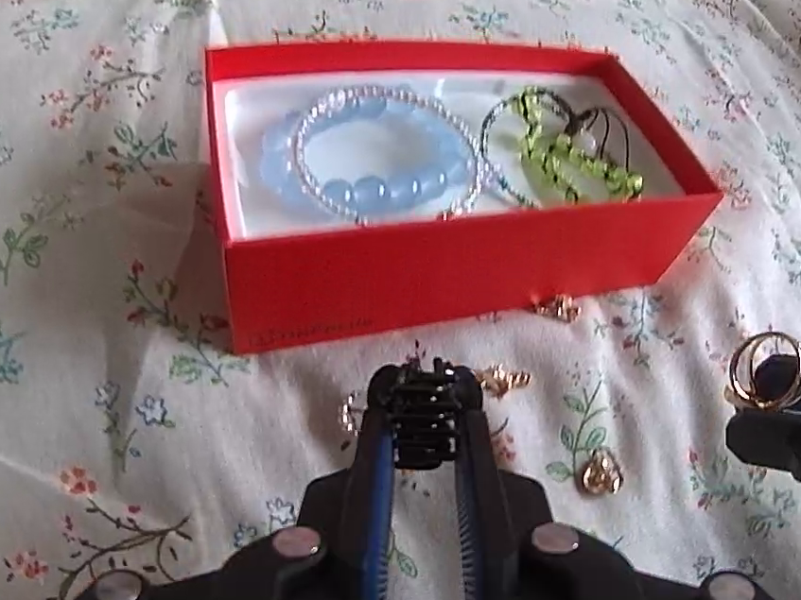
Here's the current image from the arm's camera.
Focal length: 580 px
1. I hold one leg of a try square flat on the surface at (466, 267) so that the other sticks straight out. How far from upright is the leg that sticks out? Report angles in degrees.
85
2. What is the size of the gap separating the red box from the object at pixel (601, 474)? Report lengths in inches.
2.2
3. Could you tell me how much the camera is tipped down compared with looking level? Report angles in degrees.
57
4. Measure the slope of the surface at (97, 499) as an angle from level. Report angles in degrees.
0
